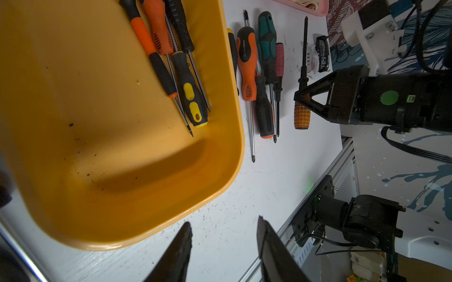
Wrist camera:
Would the NumPy slice img[:, :img.shape[1] // 2] include the brown-handled screwdriver located at (301, 117)?
No

With y measured upward from the image's bottom edge, is the y of the brown-handled screwdriver located at (301, 117) less than the y of the orange screwdriver handle located at (246, 57)?
Yes

